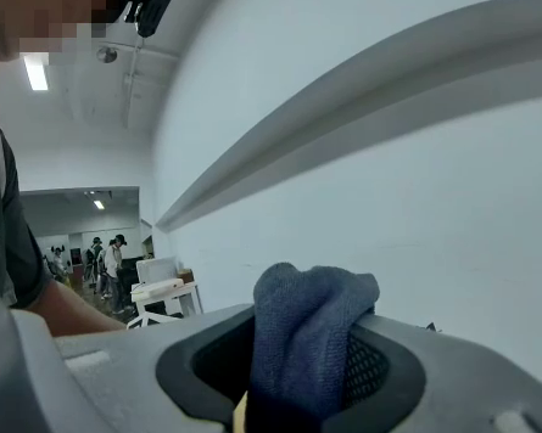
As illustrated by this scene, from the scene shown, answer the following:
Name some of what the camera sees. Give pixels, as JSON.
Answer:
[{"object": "cloth", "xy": [305, 342]}]

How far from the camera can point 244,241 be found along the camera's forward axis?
96.3 cm

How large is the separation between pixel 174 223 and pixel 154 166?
0.907 metres

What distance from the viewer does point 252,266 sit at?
927mm

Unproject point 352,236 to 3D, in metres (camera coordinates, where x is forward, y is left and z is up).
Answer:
(0.506, -0.239, -0.060)

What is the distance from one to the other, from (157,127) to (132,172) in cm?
88.7

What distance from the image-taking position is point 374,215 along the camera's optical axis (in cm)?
45.1

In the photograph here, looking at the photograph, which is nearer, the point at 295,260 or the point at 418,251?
the point at 418,251

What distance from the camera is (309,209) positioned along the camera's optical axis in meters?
0.619

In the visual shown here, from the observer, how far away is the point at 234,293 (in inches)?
44.58

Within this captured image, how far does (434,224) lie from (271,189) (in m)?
0.590

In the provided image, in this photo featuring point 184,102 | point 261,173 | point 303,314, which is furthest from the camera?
point 184,102

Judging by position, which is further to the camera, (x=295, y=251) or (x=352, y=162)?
(x=295, y=251)

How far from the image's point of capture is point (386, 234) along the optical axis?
1.404ft

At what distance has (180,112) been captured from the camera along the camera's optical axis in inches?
49.53

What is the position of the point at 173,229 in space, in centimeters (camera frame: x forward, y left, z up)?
(221.5, 122.3, -16.0)

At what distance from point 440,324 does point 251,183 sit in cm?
87.7

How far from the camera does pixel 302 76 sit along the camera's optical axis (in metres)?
0.399
